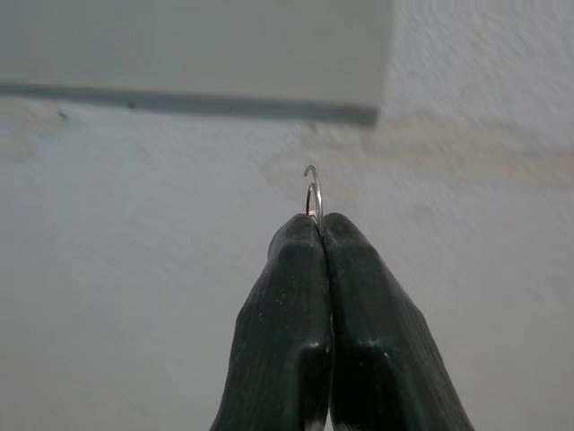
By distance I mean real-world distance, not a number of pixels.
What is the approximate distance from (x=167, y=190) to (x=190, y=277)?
7.0cm

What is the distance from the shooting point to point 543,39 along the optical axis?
159 millimetres

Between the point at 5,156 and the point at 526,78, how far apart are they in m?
0.324

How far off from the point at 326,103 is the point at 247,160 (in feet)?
0.187

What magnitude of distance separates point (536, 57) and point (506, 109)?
2.4 centimetres

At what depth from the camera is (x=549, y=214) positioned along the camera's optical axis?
19.1cm

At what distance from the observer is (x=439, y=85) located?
0.176 meters

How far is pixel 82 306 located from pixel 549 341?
351mm

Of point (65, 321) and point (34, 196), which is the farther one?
point (65, 321)

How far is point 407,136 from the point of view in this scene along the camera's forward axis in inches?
7.47

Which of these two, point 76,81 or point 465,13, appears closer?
point 465,13

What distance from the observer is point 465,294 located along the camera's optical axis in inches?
8.74

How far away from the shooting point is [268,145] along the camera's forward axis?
0.209 meters

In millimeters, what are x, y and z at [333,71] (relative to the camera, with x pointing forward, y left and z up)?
(181, -23, 70)

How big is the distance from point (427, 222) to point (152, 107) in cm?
17.5

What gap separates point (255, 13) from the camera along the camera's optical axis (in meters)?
0.176

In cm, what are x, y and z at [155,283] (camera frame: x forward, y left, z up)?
(27.8, 10.2, -5.6)

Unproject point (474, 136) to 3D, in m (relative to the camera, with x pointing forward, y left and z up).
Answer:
(0.183, -0.096, 0.038)

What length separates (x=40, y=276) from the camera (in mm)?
303

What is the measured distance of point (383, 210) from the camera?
8.31 inches

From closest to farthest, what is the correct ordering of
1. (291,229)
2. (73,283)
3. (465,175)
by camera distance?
(291,229)
(465,175)
(73,283)

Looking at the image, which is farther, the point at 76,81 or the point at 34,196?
the point at 34,196

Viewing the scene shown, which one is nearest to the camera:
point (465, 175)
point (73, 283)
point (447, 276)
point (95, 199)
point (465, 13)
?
point (465, 13)
